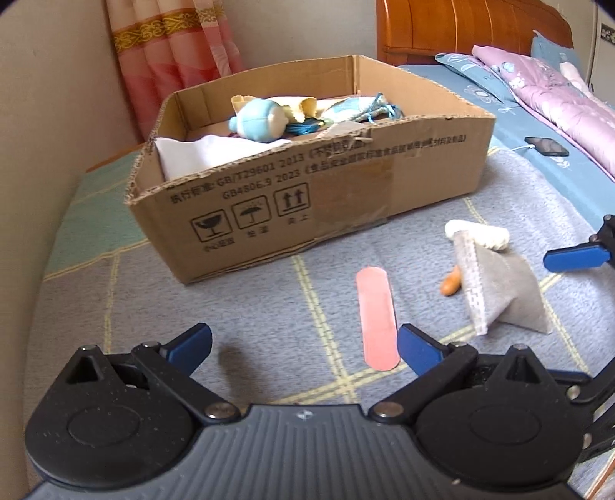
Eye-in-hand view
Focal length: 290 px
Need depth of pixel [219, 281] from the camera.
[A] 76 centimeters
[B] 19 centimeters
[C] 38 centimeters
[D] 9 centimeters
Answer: [B] 19 centimeters
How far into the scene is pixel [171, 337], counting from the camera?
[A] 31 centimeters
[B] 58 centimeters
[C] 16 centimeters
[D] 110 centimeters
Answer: [C] 16 centimeters
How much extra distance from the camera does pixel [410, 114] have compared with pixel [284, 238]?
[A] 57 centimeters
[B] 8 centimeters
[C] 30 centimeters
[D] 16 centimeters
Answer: [B] 8 centimeters
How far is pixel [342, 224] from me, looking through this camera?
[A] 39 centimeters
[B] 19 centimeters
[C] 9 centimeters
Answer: [B] 19 centimeters
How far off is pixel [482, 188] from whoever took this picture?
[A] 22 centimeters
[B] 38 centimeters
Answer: [A] 22 centimeters
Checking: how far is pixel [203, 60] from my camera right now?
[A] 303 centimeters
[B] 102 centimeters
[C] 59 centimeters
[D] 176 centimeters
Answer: [C] 59 centimeters
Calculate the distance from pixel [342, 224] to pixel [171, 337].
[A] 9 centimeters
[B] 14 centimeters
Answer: [B] 14 centimeters
